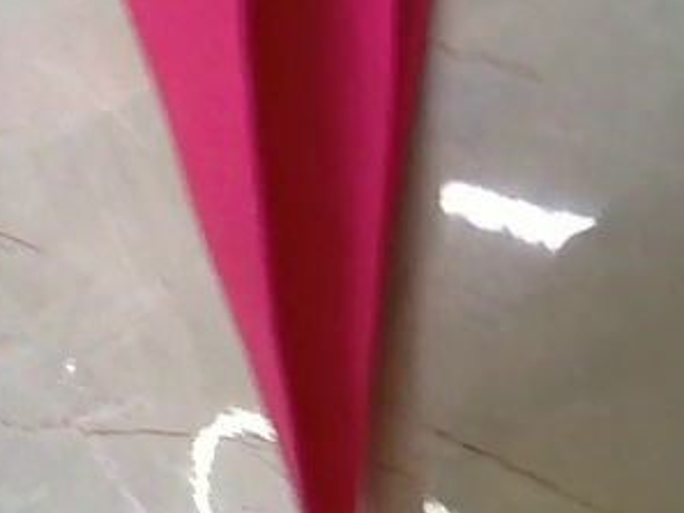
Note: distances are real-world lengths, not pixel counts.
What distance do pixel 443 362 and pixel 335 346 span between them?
0.011 meters

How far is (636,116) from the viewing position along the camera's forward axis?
6.9cm

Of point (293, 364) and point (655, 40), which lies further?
point (293, 364)

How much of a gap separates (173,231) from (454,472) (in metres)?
0.043

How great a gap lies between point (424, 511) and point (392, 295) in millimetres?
25

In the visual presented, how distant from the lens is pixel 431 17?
0.076m

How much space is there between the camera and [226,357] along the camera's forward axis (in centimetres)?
11.0

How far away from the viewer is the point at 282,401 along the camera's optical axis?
3.77 inches

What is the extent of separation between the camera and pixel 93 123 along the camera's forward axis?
11.1cm

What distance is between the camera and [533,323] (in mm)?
80

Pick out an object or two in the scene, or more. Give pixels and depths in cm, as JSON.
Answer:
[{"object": "paper", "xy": [318, 88], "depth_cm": 8.2}]

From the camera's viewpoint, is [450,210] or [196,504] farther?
[196,504]

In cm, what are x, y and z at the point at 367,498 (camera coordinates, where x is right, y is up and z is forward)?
(0.3, -2.7, 10.2)

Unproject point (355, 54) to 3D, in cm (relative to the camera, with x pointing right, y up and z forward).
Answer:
(0.1, 1.7, 7.9)

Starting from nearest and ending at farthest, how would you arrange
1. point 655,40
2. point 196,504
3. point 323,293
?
point 655,40 → point 323,293 → point 196,504

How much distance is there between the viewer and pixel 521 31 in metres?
0.072

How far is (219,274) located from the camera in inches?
3.93
